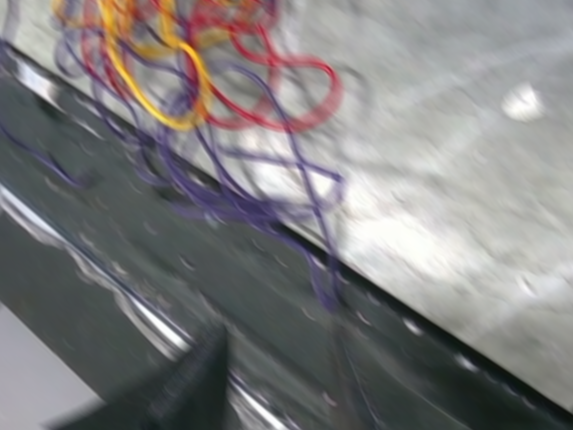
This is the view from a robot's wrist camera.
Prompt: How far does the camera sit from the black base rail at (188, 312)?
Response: 23.6 cm.

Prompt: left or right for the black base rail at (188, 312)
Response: Left.

